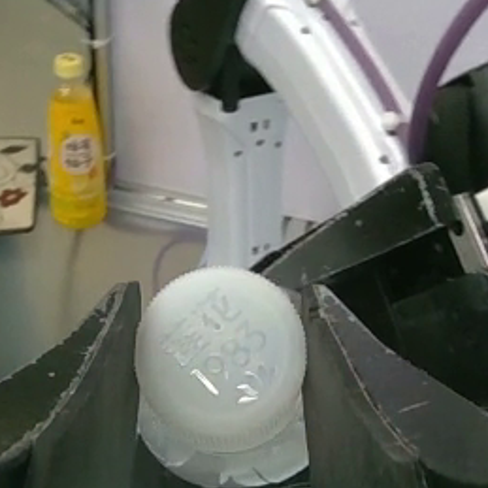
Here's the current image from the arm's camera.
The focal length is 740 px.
**Question:** For the bottle at (76, 138) and the white cap at (223, 332) to be equally far from the camera by moving only the white cap at (223, 332), should the white cap at (223, 332) go away from the camera or toward the camera?
**Answer:** away from the camera

**Question:** If the white cap at (223, 332) and the bottle at (76, 138) swapped places, would the white cap at (223, 332) look bigger to the camera afterward?
**Answer:** no

